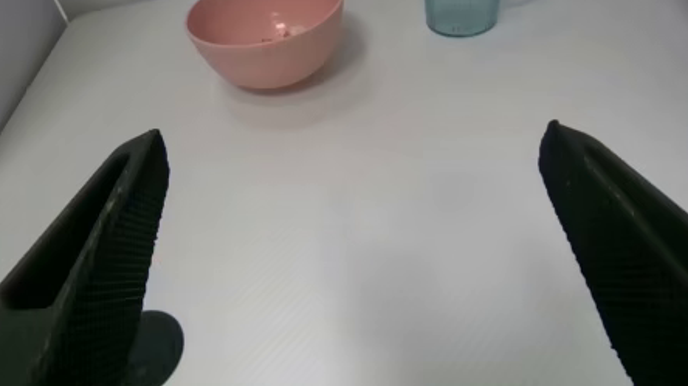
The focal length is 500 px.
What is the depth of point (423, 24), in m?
0.525
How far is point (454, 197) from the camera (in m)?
0.346
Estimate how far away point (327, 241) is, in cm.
33.7
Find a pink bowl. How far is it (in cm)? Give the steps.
Pixel: (264, 25)
Edge pixels: (188, 28), (340, 28)
Apparent size = 340 − 188 = 152 px
Real size ≈ 14.4 cm
Depth = focal length × real size / apparent size = 500 × 14.4 / 152 = 47.4 cm
